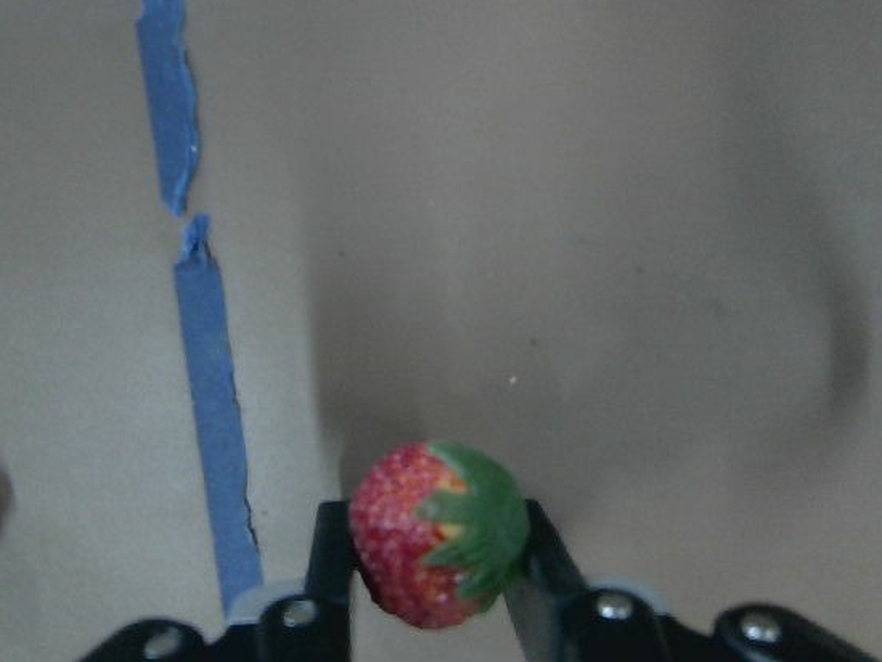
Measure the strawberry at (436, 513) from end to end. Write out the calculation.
Physical size ≈ 3.3 cm
Edge pixels: (419, 444), (463, 620)
Apparent size = √((463 − 419)² + (620 − 444)²) = 181 px
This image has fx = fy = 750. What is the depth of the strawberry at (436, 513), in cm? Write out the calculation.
Depth = focal length × physical size / apparent size = 750 × 3.3 / 181 = 13.7 cm
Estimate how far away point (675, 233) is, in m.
0.143
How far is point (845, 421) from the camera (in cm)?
14.9
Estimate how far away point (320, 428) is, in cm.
15.4
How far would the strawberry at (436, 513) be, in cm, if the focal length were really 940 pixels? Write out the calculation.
Depth = focal length × physical size / apparent size = 940 × 3.3 / 181 = 17.1 cm
